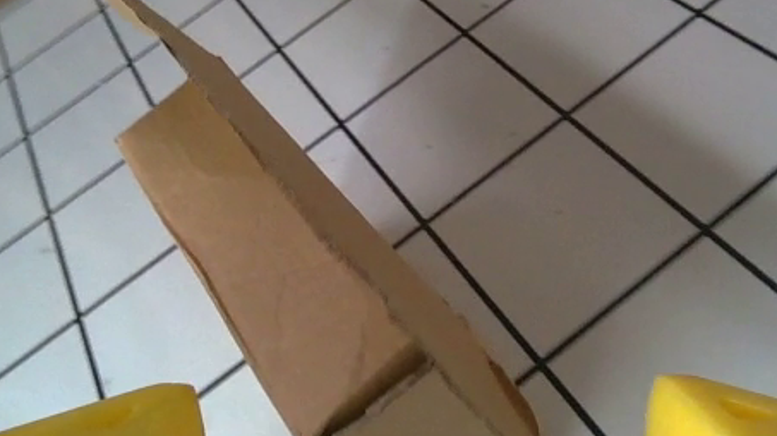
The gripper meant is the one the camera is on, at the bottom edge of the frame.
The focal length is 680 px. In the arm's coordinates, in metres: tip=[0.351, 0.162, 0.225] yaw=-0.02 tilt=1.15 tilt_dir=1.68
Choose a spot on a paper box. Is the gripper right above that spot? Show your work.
Paper box: pixel (306, 297)
Where the gripper would land: below the picture
Offset right in the picture ≈ -0.048 m
Offset up in the picture ≈ 0.055 m
Picture right, in the arm's axes = (cos(yaw), sin(yaw)) = (cos(-0.02), sin(-0.02)) = (1.000, -0.020)
Picture up, in the arm's axes = (-sin(yaw), cos(yaw)) = (0.020, 1.000)
Move = offset right × picture right + offset up × picture up = -0.048 × (1.000, -0.020) + 0.055 × (0.020, 1.000) = (-0.047, 0.056) m
Goal = tip + move = (0.351, 0.162) + (-0.047, 0.056) = (0.304, 0.218) m
Length of the move = √((-0.047)² + 0.056²) = 0.073 m
Lined up (within 0.02 m)? 0.073 ≥ 0.02, so no
